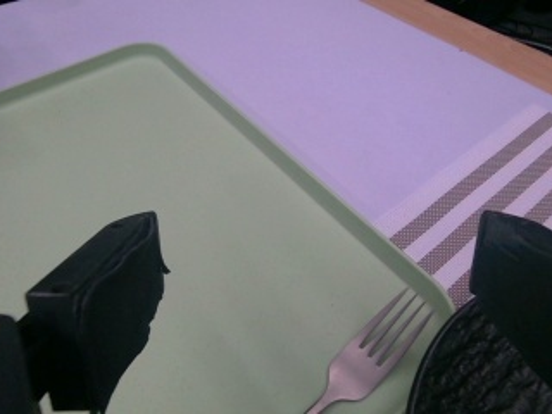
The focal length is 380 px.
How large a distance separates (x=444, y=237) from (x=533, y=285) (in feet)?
0.58

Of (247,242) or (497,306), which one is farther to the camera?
(247,242)

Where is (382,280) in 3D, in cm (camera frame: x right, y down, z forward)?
(6.3, 4.3, 22.0)

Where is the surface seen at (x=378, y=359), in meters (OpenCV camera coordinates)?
(0.053, 0.079, 0.192)

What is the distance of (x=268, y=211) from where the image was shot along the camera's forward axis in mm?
252

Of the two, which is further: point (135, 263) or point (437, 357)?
point (437, 357)

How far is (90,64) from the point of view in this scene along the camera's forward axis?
1.165 ft

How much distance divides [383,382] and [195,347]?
0.10 m

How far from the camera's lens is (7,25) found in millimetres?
424

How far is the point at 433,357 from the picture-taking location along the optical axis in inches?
6.75

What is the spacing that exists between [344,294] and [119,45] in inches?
13.76

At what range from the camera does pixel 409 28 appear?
0.40m

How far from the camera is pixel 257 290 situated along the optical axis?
21.8 cm

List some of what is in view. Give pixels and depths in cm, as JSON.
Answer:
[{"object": "fork", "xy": [366, 363], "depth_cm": 19.1}]

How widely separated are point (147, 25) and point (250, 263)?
330mm

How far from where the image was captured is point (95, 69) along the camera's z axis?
0.36 metres

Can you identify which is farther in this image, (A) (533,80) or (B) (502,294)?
(A) (533,80)

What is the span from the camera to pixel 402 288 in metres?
0.22
